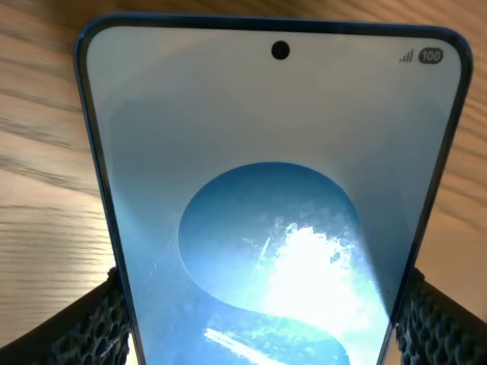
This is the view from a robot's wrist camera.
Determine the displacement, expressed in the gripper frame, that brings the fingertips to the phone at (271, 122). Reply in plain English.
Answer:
Reaching the phone means the fingers travel 0.2cm right, 5.3cm up and 0.5cm back.
